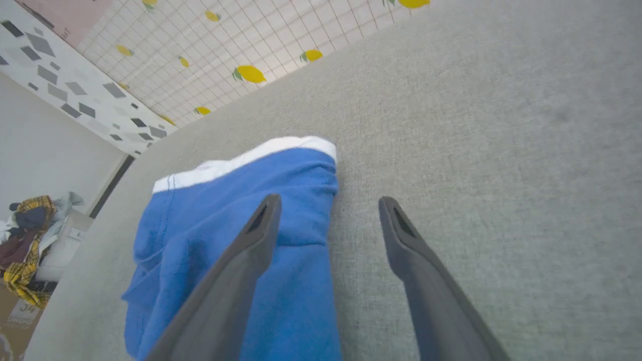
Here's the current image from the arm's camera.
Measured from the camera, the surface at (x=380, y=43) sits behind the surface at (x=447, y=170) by 12.8 cm.
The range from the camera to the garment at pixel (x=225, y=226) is 14.0 cm.
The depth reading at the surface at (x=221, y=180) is 17.5 cm.
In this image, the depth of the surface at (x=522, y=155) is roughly 12.6 cm.
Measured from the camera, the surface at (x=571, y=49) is 14.5 cm away.
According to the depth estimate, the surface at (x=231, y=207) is 14.4 cm from the camera.
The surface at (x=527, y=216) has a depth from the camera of 11.2 cm.
